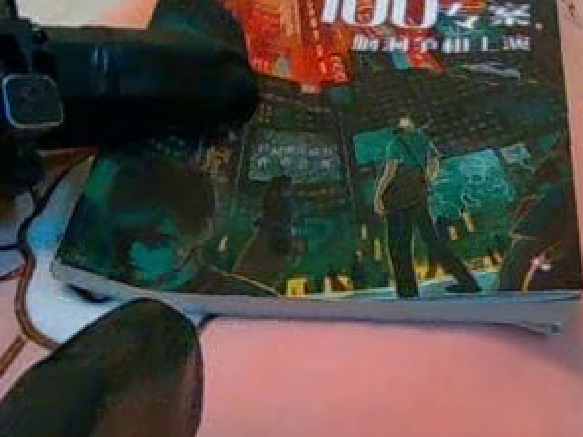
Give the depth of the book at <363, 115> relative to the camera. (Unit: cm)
Estimated at 26.0 cm.

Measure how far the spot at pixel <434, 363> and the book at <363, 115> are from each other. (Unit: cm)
My estimate is 9.1 cm.

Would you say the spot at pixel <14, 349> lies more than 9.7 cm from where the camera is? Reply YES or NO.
YES

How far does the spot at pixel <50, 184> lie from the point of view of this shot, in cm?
Around 25.4 cm.

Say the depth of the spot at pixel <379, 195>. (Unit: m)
0.236 m.

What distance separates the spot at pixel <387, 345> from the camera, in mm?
The spot at pixel <387, 345> sits about 207 mm away.

